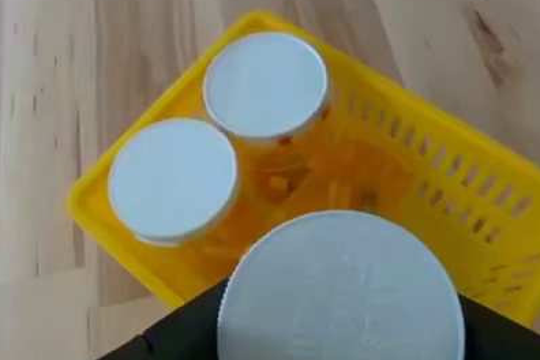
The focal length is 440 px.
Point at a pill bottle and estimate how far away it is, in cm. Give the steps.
Position in the image: (342, 341)
Edge pixels: (217, 339), (464, 339)
Size in the image = 464 - 217 = 247 px
Physical size ≈ 4.3 cm
Distance from the camera = focal length · physical size / size in the image = 440 · 4.3 / 247 = 7.7 cm
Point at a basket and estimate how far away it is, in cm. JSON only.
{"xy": [539, 225], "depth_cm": 15.7}
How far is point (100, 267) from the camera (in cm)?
21.3
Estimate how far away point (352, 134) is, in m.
0.188
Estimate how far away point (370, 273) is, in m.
0.081
